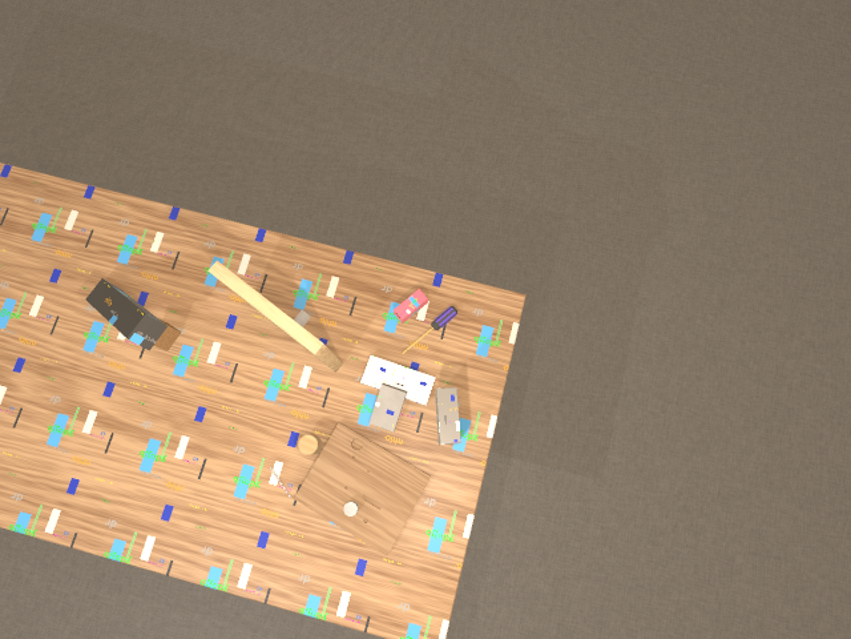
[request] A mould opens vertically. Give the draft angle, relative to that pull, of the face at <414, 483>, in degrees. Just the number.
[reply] 90
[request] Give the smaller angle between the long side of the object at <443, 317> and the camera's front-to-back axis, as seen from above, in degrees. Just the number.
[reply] 50
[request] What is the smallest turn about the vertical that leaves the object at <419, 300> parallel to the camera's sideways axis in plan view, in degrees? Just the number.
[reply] 41
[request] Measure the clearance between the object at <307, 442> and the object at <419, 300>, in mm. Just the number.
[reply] 252
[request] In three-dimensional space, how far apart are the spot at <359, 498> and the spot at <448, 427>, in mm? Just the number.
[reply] 230
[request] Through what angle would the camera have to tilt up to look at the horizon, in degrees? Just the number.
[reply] 78
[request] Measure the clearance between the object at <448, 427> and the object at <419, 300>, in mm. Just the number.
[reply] 147
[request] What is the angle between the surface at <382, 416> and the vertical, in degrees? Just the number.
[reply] 73
